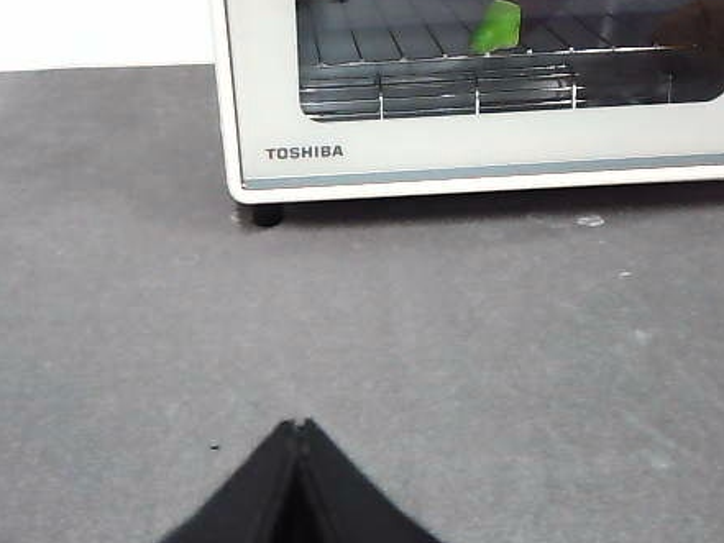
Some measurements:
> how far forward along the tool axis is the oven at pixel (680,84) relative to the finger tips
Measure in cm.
approximately 29.5 centimeters
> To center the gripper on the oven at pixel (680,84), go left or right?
right
